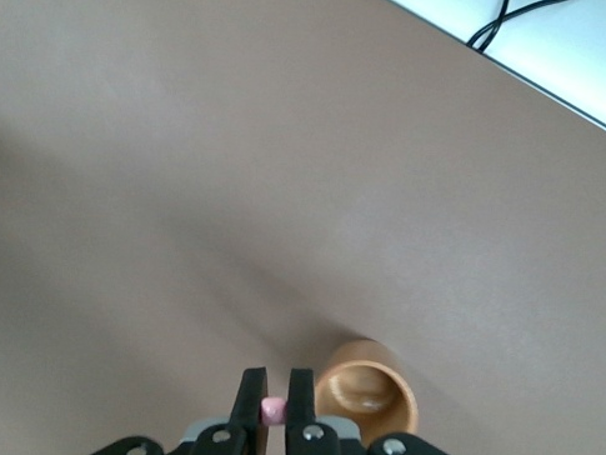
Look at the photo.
- Need depth of the point at (x=540, y=329) from the camera. In cm, please. Spell it out.
- forty-six centimetres
- Need depth of the point at (x=70, y=105) from the camera. In cm, please. Spell it out.
- fifty-seven centimetres
- Need depth of the orange-brown cup at (x=369, y=388) from the camera. In cm, please. Spell it out.
- forty-six centimetres
- Need depth of the point at (x=255, y=58) from the camera. In cm, please. Spell it out.
- fifty-three centimetres
- Need depth of the point at (x=306, y=364) from the camera. In cm, please. Spell it out.
- fifty centimetres
- Need depth of the point at (x=560, y=39) from the camera. In cm, please. Spell it out.
- forty-nine centimetres
- Tell me the distance from the viewpoint to the point at (x=105, y=233). In cm, please. Spell it out.
- fifty-four centimetres
